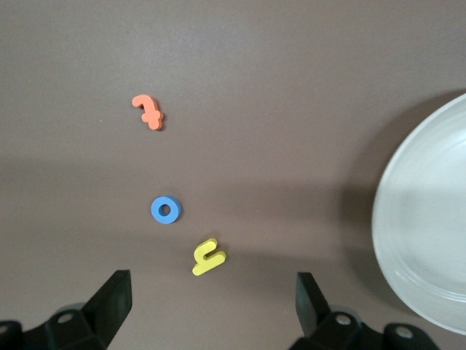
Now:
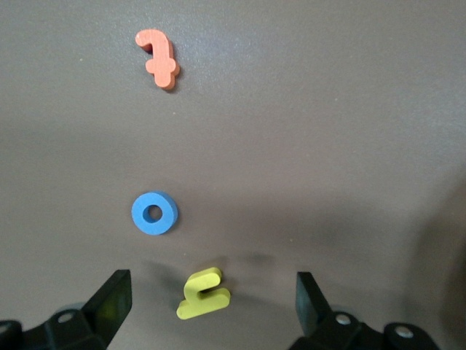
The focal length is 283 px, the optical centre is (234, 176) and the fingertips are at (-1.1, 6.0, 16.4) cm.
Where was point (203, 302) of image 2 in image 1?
[208, 261]
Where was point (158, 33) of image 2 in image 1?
[145, 97]
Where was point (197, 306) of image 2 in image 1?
[205, 265]
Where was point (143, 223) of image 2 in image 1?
[160, 217]
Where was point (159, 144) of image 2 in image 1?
[160, 164]
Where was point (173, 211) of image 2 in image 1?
[178, 207]
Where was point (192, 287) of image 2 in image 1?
[199, 253]
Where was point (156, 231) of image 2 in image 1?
[169, 221]
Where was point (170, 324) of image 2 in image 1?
[189, 280]
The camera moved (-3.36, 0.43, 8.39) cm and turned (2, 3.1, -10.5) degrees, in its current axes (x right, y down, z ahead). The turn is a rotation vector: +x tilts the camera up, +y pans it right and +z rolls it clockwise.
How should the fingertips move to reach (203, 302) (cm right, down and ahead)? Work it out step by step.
Same point in image 1: (208, 261)
Lens distortion: small
Corrected for the turn = (208, 261) rotated by (-2, -3.1, 10.5) degrees = (176, 265)
Disparity in y = 265 − 302 = -37 px
Pixels from centre = 265 − 176 = 89 px
Depth = (focal length × move down − pixels from centre × move ahead) ÷ disparity = (283 × 0.43 − 89 × 8.39) ÷ (-37) = (121.69 − 746.71) ÷ (-37) = -625.02 ÷ (-37) = 16.9 cm
Right of the camera = (x − centre x) × depth ÷ focal length = (203 − 234) × 16.9 ÷ 283 = -1.9 cm
Down from the camera = (y − centre y) × depth ÷ focal length = (302 − 176) × 16.9 ÷ 283 = 7.5 cm
From the fingertips = (right, down, depth) − fingertips = (-1.9, 7.5, 16.9) − (-1.1, 6.0, 16.4) = (-0.8, 1.5, 0.5) cm
Would closing now pinch that exact spot? maybe
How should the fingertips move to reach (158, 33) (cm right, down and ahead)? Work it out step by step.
Same point in image 1: (145, 97)
Lens distortion: small
Corrected for the turn = (145, 97) rotated by (-2, -3.1, 10.5) degrees = (144, 90)
Disparity in y = 90 − 33 = 57 px
Pixels from centre = 90 − 176 = -86 px
Depth = (focal length × move down − pixels from centre × move ahead) ÷ disparity = (283 × 0.43 − (-86) × 8.39) ÷ 57 = (121.69 − (-721.54)) ÷ 57 = 843.23 ÷ 57 = 14.8 cm
Right of the camera = (x − centre x) × depth ÷ focal length = (158 − 234) × 14.8 ÷ 283 = -4.0 cm
Down from the camera = (y − centre y) × depth ÷ focal length = (33 − 176) × 14.8 ÷ 283 = -7.5 cm
From the fingertips = (right, down, depth) − fingertips = (-4.0, -7.5, 14.8) − (-1.1, 6.0, 16.4) = (-2.9, -13.5, -1.6) cm
Would closing now pinch that exact spot? no
